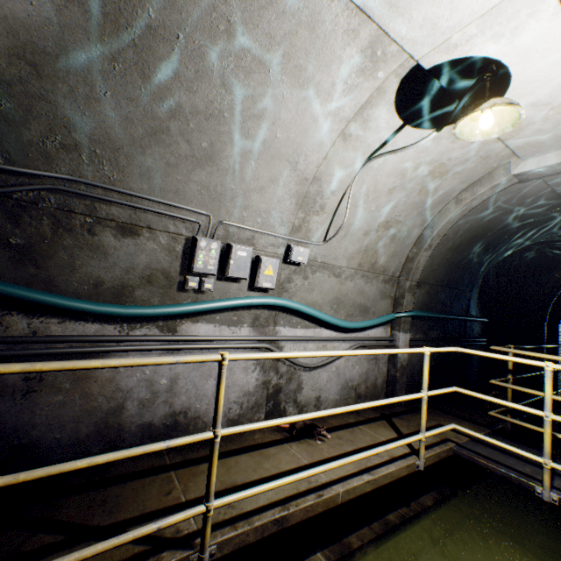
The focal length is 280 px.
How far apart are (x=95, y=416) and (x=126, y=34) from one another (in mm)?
3172

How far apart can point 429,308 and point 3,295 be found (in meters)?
6.32

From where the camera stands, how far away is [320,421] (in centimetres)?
396

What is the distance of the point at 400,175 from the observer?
3.79m

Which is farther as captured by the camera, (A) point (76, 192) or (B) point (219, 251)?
(B) point (219, 251)

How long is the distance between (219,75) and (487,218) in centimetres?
520

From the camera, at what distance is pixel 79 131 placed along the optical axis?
7.41 feet

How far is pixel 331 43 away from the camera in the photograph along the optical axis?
7.57 ft

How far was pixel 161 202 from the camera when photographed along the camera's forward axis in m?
2.74

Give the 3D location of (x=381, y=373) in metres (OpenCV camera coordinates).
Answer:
(1.80, 1.66, 4.99)

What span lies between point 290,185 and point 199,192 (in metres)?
1.07

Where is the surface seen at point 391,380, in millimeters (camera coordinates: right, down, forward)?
(1963, 1776, 4965)

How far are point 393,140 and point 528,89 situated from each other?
1195 millimetres

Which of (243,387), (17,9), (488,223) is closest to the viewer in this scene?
(17,9)

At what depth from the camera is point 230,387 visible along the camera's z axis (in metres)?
3.43

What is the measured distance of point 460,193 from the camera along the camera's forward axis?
4348 mm

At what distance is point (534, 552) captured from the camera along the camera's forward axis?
324 cm

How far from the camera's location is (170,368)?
304 cm

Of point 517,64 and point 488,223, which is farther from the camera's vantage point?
point 488,223

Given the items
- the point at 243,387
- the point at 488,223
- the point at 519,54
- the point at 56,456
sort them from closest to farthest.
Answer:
1. the point at 519,54
2. the point at 56,456
3. the point at 243,387
4. the point at 488,223

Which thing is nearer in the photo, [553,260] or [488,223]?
[488,223]

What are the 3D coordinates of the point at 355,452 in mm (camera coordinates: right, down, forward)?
(851, 1956, 3186)

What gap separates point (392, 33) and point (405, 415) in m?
4.81
